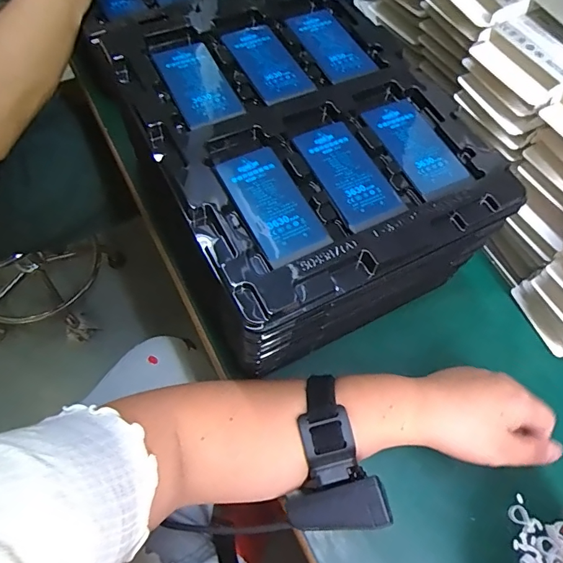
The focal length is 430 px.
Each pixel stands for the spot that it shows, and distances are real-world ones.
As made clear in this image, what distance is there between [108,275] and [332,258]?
3.440 ft

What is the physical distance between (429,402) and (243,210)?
0.619 ft

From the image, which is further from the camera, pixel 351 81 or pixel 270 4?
pixel 270 4

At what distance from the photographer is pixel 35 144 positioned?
62.9 centimetres

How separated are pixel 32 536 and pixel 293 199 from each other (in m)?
0.222

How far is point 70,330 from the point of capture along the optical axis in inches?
42.60

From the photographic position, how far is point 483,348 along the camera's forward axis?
404 mm

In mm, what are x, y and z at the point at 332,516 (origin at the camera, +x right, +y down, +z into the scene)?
(35, 163, 300)

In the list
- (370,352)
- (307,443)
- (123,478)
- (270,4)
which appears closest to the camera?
(123,478)

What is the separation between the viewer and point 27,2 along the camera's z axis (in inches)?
16.19

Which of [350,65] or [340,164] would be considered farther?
[350,65]

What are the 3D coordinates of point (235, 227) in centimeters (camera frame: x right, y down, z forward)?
(-2.9, -3.4, 27.1)

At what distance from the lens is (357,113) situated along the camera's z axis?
0.328 m

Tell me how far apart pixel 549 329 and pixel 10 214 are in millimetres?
722

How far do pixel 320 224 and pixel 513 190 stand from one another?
0.141m

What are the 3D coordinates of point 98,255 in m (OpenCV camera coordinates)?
(-0.477, -0.067, 1.125)

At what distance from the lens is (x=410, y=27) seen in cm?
43.1

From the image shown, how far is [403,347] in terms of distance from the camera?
39.8 cm

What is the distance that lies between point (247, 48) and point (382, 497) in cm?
35.5

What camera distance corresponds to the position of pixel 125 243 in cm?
116.7

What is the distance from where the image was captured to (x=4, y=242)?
2.336 feet

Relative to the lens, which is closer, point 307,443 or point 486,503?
point 307,443

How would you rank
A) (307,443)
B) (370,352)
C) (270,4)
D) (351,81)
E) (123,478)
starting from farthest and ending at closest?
(270,4) → (370,352) → (351,81) → (307,443) → (123,478)
